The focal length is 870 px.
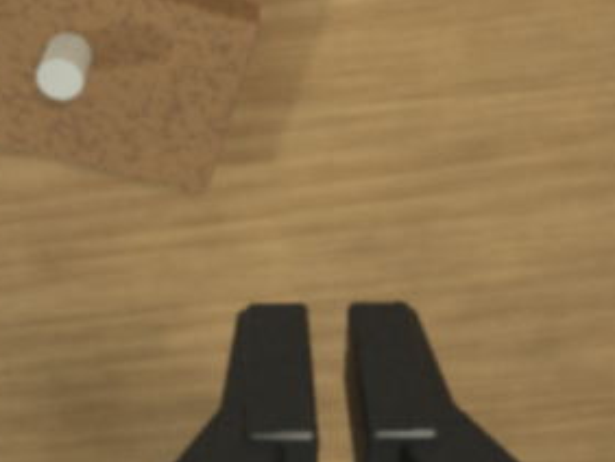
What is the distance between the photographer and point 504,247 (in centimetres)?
46.5

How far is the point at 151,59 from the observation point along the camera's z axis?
1.178 feet

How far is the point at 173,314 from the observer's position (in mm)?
477

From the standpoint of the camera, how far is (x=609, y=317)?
1.644 feet

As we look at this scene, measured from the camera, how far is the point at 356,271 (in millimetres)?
468

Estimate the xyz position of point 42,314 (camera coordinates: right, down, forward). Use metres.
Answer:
(-0.144, 0.045, 0.470)

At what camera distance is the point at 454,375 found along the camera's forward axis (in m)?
0.521

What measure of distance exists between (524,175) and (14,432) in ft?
1.090

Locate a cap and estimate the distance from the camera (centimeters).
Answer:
(64, 66), 33.2 centimeters

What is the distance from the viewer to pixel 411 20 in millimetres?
383

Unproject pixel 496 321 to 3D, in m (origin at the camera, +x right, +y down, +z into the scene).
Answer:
(0.106, 0.051, 0.497)

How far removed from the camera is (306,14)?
37.7cm
